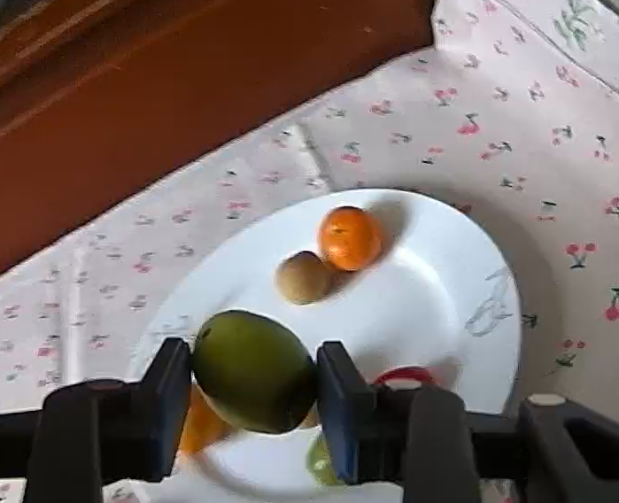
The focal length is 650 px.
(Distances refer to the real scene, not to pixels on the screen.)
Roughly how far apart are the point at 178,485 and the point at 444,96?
0.927ft

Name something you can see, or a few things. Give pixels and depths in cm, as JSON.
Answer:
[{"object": "green mango", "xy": [253, 383], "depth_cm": 13.3}]

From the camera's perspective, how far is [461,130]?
0.39 m

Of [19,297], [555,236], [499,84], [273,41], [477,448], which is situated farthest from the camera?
[19,297]

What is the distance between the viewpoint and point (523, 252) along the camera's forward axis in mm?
313

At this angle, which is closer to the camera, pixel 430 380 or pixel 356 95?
pixel 430 380

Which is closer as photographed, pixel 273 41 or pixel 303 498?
pixel 303 498

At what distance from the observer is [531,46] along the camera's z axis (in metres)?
0.34

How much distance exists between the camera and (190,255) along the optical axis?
1.372 feet

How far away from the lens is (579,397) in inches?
9.90

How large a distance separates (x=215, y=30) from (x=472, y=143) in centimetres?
18.0

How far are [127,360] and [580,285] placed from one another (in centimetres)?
25.5

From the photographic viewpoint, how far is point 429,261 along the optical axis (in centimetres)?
32.4

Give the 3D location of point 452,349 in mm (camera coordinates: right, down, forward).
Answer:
(64, 44, 287)

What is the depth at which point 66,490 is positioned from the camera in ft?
0.22

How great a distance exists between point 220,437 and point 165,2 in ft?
0.87

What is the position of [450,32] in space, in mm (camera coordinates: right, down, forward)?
(96, -144, 418)

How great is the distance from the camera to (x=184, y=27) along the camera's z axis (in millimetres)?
405
